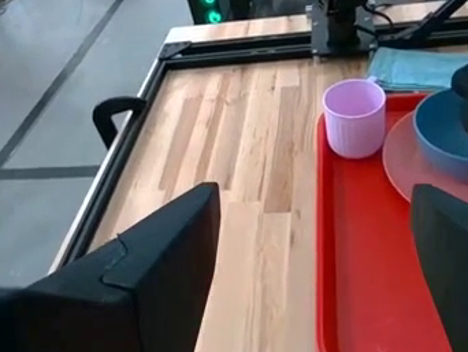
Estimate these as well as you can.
In the plane normal to the approach direction, the tool must move to align with the tray at <381, 336> by 9.3 cm to the right and 30.8 cm down.
Depth-wise, along the approach, the tray at <381, 336> lies in front of the fingers by 26.7 cm.
